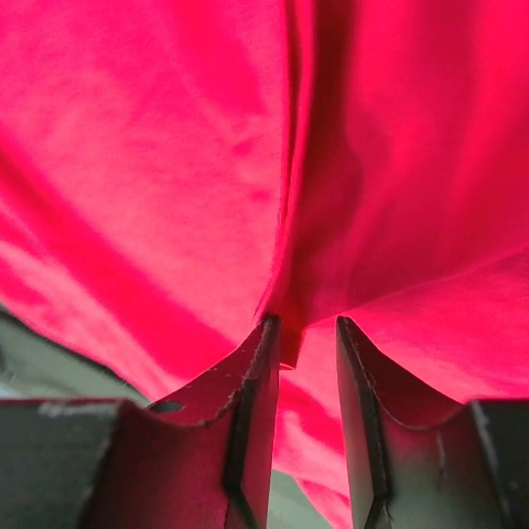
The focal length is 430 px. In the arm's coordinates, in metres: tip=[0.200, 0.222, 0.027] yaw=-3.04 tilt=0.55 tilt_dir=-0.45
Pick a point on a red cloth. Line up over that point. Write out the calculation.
Red cloth: pixel (429, 170)
Spot straight below the gripper: (323, 304)
Gap right in the picture ≈ 0.031 m
Gap up in the picture ≈ 0.056 m
Picture right, in the arm's axes = (cos(yaw), sin(yaw)) = (cos(-3.04), sin(-3.04)) = (-0.995, -0.101)
Picture up, in the arm's axes = (-sin(yaw), cos(yaw)) = (0.101, -0.995)
Move = gap right * picture right + gap up * picture up = 0.031 * (-0.995, -0.101) + 0.056 * (0.101, -0.995) = (-0.025, -0.059) m
New position = tip + move = (0.200, 0.222) + (-0.025, -0.059) = (0.175, 0.163) m
Length of the move = sqrt((-0.025)^2 + (-0.059)^2) = 0.064 m
Already lined up (within 0.02 m)? 0.064 >= 0.02, so no
